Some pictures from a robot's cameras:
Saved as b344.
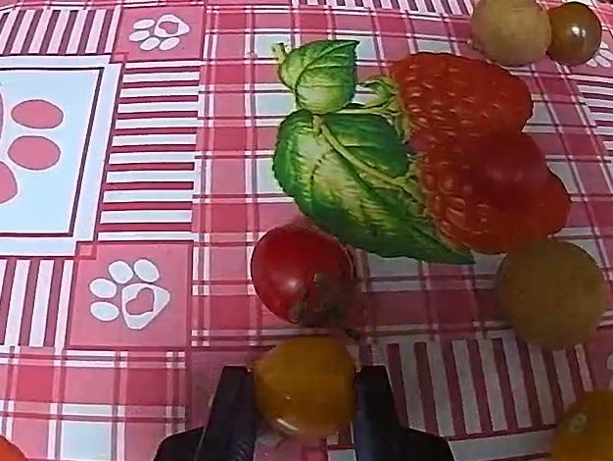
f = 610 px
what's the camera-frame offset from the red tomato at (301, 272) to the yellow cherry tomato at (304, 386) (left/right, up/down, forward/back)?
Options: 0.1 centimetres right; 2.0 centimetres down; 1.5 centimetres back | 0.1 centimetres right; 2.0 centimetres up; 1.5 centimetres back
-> 0.1 centimetres right; 2.0 centimetres down; 1.5 centimetres back
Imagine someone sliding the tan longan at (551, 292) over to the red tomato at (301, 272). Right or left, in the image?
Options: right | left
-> left
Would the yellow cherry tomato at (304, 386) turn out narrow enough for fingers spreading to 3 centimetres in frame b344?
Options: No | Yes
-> Yes
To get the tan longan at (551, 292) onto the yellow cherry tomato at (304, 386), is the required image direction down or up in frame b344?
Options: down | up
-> down
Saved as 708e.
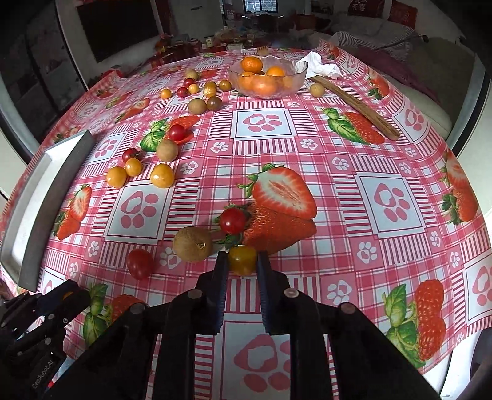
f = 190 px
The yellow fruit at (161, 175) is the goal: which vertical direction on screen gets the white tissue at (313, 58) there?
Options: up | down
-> down
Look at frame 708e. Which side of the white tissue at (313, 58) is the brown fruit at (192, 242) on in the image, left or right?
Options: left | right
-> left
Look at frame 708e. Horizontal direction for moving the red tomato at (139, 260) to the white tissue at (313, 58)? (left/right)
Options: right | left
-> right
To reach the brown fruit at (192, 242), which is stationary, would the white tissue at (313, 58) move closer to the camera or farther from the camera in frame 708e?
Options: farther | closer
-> closer
